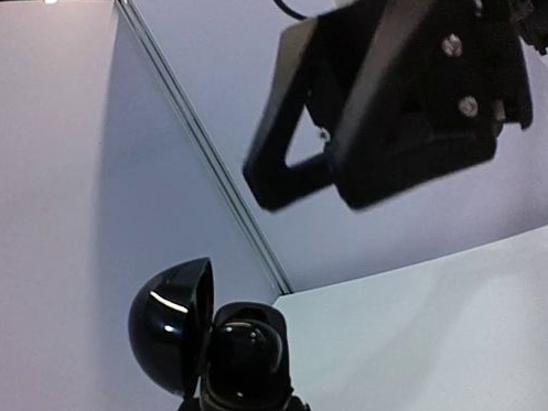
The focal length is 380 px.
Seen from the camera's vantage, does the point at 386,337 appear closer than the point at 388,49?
No

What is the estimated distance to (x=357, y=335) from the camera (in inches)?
25.63

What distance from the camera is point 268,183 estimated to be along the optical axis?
0.108m

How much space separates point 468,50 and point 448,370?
0.484 meters

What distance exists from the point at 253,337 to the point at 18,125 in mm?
689

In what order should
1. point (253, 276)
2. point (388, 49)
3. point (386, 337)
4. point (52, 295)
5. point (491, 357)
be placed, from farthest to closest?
1. point (253, 276)
2. point (386, 337)
3. point (52, 295)
4. point (491, 357)
5. point (388, 49)

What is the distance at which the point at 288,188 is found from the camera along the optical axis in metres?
0.114

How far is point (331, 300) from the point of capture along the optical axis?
829 mm

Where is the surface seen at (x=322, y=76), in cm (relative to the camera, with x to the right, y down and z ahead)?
(1.9, -4.9, 13.7)

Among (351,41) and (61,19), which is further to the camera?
(61,19)

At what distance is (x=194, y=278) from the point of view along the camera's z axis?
89 mm

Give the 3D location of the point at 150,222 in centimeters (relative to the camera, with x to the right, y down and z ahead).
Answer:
(-25.8, 3.4, 75.6)

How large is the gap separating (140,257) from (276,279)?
43.4 cm

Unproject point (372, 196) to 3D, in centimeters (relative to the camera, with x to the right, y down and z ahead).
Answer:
(2.4, -0.2, 8.8)

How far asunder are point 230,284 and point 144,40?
0.683 metres

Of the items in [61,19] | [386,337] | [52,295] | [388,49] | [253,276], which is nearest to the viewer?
[388,49]

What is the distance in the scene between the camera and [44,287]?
20.60 inches

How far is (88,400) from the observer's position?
511mm

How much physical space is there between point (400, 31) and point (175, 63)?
926 mm

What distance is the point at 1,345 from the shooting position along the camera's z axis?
0.429 meters

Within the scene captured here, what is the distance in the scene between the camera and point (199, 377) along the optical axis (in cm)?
7.6

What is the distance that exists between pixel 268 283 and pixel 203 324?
94.8cm
